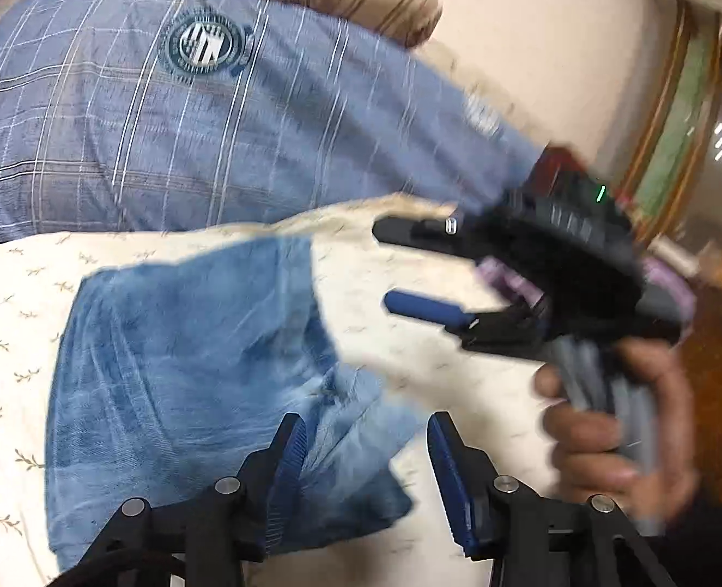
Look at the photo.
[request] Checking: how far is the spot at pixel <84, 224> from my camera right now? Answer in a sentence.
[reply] The depth of the spot at pixel <84, 224> is 405 mm.
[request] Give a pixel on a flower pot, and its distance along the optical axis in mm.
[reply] I'd need a view that shows the flower pot, and this one doesn't.
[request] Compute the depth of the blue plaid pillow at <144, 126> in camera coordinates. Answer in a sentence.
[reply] Measured from the camera, the blue plaid pillow at <144, 126> is 420 mm away.
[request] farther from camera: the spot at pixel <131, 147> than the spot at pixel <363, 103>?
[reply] nope
